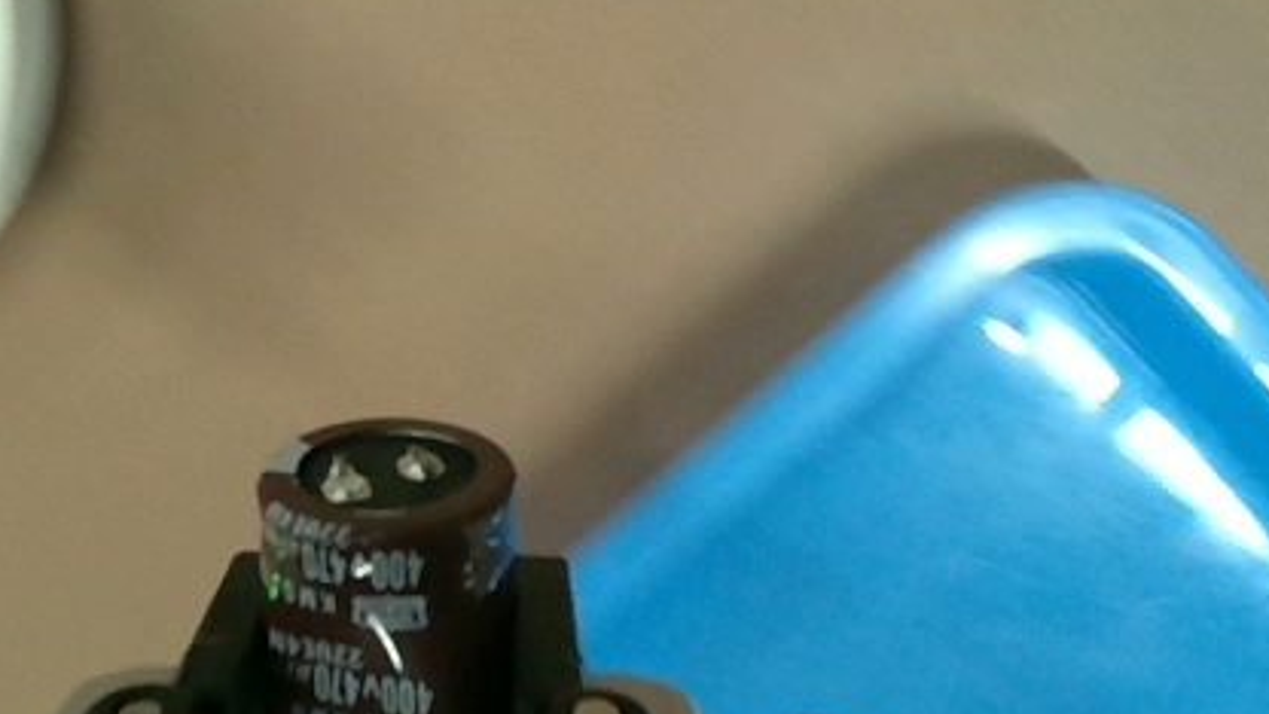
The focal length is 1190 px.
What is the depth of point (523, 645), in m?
0.136
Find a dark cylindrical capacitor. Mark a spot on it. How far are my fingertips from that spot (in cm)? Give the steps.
Where the fingertips would meet: pixel (396, 665), depth ≈ 16.4 cm
Dark cylindrical capacitor: pixel (388, 511), depth ≈ 12.9 cm
Forward = object depth - fingertip depth = 12.9 - 16.4 = -3.5 cm
Right of the fingertips ≈ 0.1 cm
Down from the fingertips ≈ -3.0 cm
Total distance = √(forward² + right² + down²) = √((-3.5)² + 0.1² + (-3.0)²) = 4.6 cm
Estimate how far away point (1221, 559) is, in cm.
27.7
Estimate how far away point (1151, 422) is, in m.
0.273
